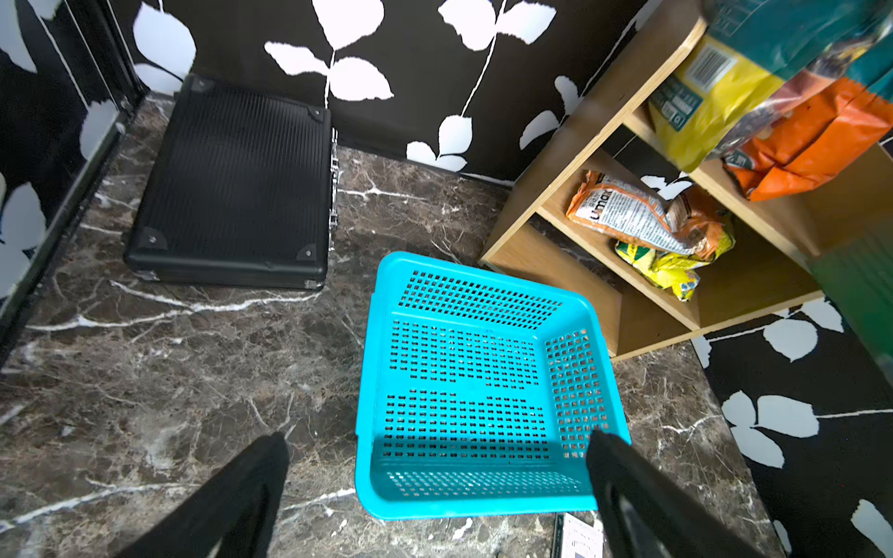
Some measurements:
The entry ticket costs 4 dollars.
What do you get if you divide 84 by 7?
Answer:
12
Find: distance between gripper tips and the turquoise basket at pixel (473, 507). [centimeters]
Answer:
My estimate: 25.8 centimetres.
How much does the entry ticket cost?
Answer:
4 dollars
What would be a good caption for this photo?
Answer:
A robot gripper reaches toward a counter with a bright basket, a black case and a snack shelf.
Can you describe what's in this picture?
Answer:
An empty turquoise plastic basket sits on a dark marble-patterned surface near a black case and a wooden shelf of packaged goods, with black leaf-patterned wallpaper behind.
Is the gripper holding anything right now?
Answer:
No, it doesn't appear to be holding anything.
